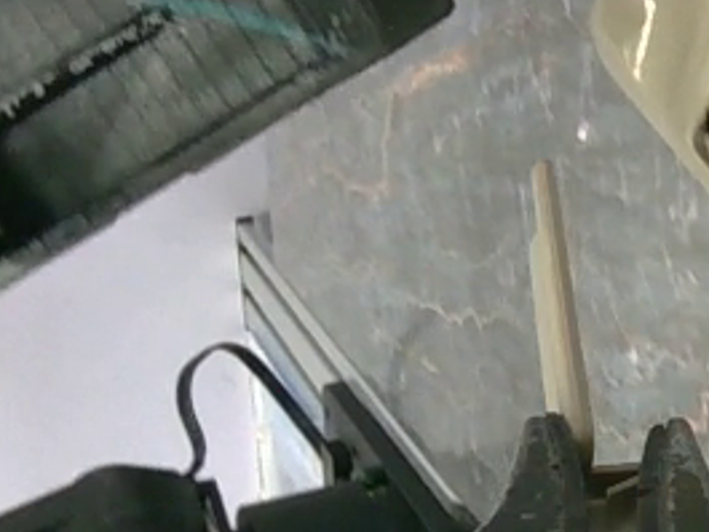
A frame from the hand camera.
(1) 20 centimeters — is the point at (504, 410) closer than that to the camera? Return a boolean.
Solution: False
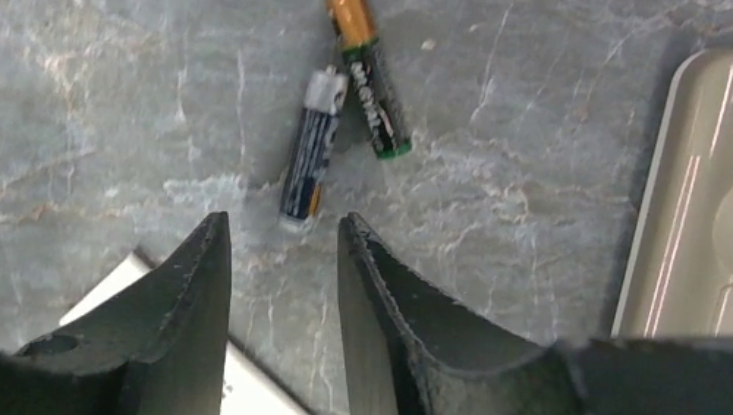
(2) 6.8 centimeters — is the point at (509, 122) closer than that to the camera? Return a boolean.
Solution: False
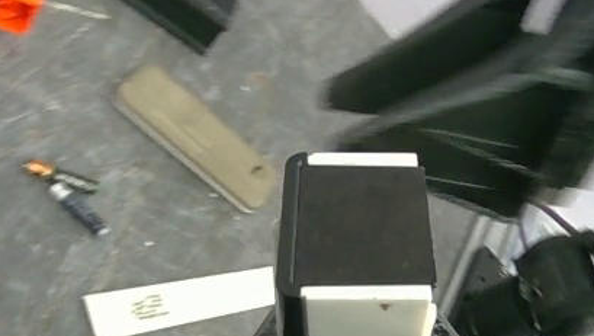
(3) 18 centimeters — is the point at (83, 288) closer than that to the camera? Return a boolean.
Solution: False
